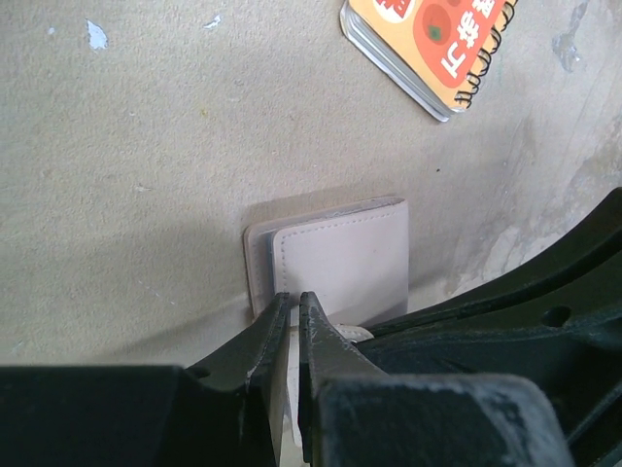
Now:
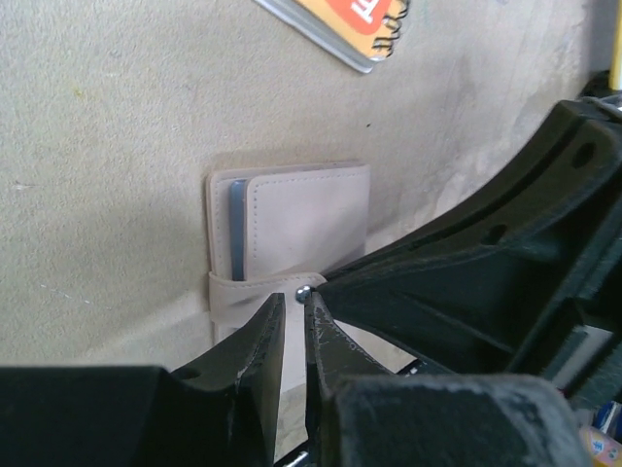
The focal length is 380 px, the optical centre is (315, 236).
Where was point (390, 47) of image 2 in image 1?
[469, 100]
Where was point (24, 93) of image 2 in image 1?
[162, 109]
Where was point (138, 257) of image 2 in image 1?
[223, 267]
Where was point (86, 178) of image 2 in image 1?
[195, 188]
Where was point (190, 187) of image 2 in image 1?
[277, 207]
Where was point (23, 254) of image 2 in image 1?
[131, 250]
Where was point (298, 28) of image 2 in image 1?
[391, 76]
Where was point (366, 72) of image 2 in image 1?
[443, 121]
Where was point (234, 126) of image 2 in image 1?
[324, 157]
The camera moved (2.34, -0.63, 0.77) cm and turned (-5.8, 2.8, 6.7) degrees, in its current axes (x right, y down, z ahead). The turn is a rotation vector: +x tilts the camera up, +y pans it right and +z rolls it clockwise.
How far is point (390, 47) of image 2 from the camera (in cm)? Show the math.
Match in image 1: (469, 100)
Lens distortion: small
With the camera's turn undone = (469, 100) rotated by (5.8, -2.8, -6.7) degrees = (435, 41)
Shift in x = 435 - 390 = 45 px
Pixels from centre = 435 - 315 = 120 px
Depth = (focal length * move right - pixels from centre * move ahead) / shift = (380 * 2.34 - 120 * 0.77) / 45 = (889.2 - 92.4) / 45 = 796.8 / 45 = 17.7 cm
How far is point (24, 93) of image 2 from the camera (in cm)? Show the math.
Match in image 1: (162, 109)
Lens distortion: small
With the camera's turn undone = (162, 109) rotated by (5.8, -2.8, -6.7) degrees = (116, 83)
Shift in x = 116 - 24 = 92 px
Pixels from centre = 116 - 315 = -199 px
Depth = (focal length * move right - pixels from centre * move ahead) / shift = (380 * 2.34 - (-199) * 0.77) / 92 = (889.2 - (-153.23)) / 92 = 1042.43 / 92 = 11.3 cm
